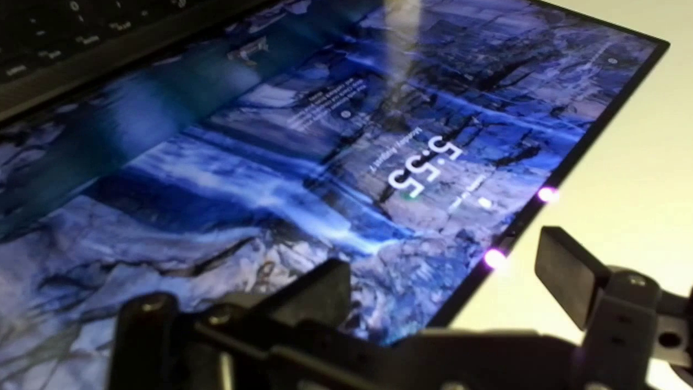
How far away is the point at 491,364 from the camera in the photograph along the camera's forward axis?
86 millimetres

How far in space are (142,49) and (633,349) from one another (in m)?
0.261

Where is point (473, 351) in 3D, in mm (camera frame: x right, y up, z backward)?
(28, -35, -89)

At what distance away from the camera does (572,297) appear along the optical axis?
0.439 ft

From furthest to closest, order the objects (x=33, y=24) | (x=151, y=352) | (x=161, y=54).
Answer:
(x=161, y=54)
(x=33, y=24)
(x=151, y=352)

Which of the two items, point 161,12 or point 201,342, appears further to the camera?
point 161,12

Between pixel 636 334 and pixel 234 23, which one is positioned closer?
pixel 636 334

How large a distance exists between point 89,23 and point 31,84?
42 millimetres

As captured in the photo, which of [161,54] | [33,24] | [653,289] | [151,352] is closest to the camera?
[151,352]

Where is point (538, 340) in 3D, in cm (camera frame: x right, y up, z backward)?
(4.5, -3.4, -9.4)

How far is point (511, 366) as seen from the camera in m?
0.085

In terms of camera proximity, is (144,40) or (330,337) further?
(144,40)

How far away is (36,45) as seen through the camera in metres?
0.195

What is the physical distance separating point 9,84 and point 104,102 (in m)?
0.041

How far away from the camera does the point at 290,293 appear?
0.373ft

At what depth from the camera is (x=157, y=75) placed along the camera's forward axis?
9.58 inches

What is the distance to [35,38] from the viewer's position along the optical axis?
19.3 centimetres

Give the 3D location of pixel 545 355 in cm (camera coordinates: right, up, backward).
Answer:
(4.4, -3.5, -8.8)

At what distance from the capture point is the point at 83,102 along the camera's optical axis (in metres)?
0.224

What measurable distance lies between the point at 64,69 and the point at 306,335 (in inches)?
8.02

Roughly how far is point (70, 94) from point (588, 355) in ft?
0.845

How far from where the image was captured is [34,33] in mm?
192

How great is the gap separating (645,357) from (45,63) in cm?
26.1
